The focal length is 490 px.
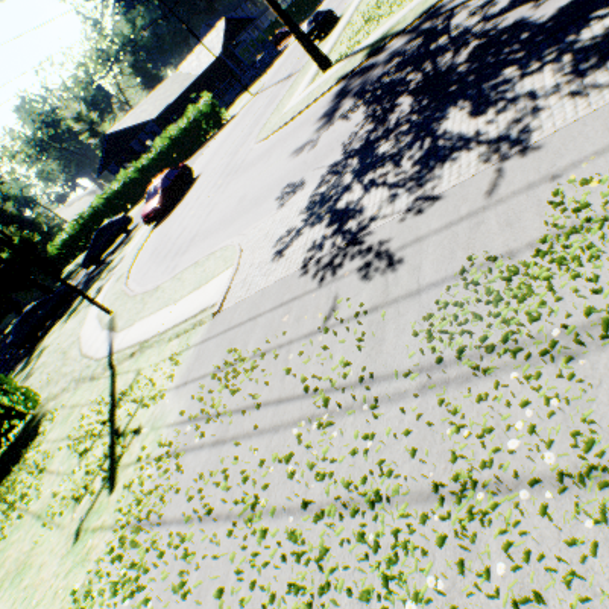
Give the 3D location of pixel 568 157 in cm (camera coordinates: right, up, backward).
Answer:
(339, 190, -569)

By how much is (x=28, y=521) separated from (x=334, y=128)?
12.7 metres

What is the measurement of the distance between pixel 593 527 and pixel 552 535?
0.98 feet

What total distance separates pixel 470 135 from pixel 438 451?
18.5 ft

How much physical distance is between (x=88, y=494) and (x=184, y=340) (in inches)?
140

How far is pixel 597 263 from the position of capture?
445 cm

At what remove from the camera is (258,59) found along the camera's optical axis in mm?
56354

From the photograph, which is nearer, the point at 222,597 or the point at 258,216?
the point at 222,597

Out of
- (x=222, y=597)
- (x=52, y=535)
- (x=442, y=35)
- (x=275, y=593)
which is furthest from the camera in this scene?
(x=442, y=35)

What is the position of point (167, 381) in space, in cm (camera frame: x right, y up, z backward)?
(-290, -160, -1136)

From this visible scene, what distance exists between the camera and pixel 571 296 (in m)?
4.47

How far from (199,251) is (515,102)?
40.6ft

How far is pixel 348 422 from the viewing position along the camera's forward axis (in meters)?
5.91

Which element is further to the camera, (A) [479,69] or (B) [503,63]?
(A) [479,69]

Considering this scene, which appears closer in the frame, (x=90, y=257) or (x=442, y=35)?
(x=442, y=35)

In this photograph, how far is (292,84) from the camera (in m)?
28.4

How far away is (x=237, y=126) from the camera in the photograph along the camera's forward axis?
3468 centimetres

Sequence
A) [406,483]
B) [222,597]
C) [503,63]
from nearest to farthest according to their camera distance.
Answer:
[406,483]
[222,597]
[503,63]

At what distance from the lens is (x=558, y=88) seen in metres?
6.71

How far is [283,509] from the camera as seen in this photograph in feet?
19.3

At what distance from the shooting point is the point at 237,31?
182 ft

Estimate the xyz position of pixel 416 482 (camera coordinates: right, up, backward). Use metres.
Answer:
(1.07, -1.63, -4.66)

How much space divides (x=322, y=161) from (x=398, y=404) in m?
9.57
